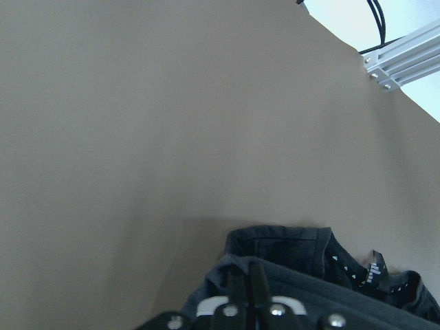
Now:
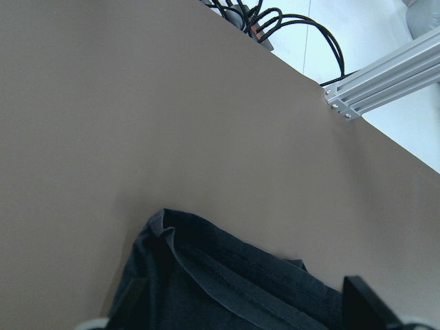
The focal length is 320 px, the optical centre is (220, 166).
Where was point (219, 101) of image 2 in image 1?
[256, 65]
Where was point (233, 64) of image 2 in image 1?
[270, 26]
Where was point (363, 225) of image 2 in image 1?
[397, 202]
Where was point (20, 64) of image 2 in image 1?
[55, 18]
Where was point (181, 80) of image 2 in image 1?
[217, 42]
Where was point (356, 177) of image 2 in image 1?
[392, 151]
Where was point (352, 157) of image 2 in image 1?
[389, 130]
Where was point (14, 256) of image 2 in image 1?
[54, 216]
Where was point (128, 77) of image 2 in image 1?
[163, 36]
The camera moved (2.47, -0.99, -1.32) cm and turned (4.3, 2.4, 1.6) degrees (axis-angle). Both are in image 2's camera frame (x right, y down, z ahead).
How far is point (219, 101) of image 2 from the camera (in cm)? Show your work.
Match in image 1: (256, 65)
Lens distortion: small
With the camera's turn undone = (256, 65) rotated by (-4.3, -2.4, -1.6) degrees = (239, 90)
Disparity in x = 239 - 219 = 20 px
Pixels from centre = 239 - 220 = 19 px
Depth = (focal length · move right - pixels from centre · move ahead) / disparity = (320 · 2.47 - 19 · (-1.32)) / 20 = (790.4 - (-25.08)) / 20 = 815.48 / 20 = 40.8 cm
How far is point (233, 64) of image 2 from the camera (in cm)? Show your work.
Match in image 1: (270, 26)
Lens distortion: small
With the camera's turn undone = (270, 26) rotated by (-4.3, -2.4, -1.6) degrees = (252, 53)
Disparity in x = 252 - 233 = 19 px
Pixels from centre = 252 - 220 = 32 px
Depth = (focal length · move right - pixels from centre · move ahead) / disparity = (320 · 2.47 - 32 · (-1.32)) / 19 = (790.4 - (-42.24)) / 19 = 832.64 / 19 = 43.8 cm
